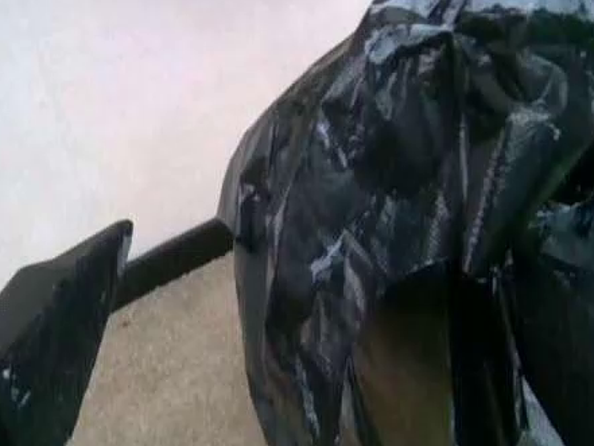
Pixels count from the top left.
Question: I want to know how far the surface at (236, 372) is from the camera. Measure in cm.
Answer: Roughly 53.6 cm from the viewpoint.

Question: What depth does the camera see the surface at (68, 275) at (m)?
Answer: It's about 0.091 m away.

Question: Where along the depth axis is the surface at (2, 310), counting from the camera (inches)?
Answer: Roughly 3.2 in.

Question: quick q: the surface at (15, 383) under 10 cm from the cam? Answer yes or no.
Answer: yes

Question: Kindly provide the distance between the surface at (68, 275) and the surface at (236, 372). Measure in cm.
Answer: 46.4 cm

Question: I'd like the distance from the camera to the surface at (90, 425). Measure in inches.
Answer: Close to 19.6 in.

